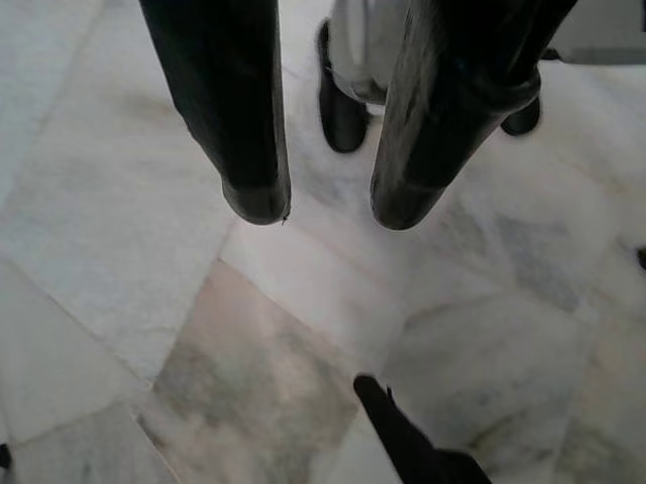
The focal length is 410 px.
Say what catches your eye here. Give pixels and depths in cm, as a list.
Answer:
- marble floor (122, 253): 61.0 cm

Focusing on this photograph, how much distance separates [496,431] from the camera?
0.627 m

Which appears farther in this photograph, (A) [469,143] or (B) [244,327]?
(B) [244,327]

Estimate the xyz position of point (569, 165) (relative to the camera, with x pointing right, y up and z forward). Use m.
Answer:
(0.375, 0.106, 0.623)

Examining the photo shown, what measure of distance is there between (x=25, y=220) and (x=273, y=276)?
379 millimetres

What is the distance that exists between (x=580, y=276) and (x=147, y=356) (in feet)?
2.182

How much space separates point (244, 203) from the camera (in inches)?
3.36

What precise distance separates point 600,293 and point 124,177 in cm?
74.0

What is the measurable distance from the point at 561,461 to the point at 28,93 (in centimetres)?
99.4

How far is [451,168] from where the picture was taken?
7.3cm

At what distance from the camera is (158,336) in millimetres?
610

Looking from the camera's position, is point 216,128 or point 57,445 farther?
point 57,445

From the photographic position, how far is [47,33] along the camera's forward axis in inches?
23.85

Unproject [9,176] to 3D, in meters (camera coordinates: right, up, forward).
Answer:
(-0.469, 0.086, 0.606)

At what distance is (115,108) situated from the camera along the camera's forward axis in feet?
1.996

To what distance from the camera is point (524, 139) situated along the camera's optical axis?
0.615 m

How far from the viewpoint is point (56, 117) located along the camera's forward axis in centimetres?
60.7

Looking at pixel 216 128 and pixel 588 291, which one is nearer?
pixel 216 128
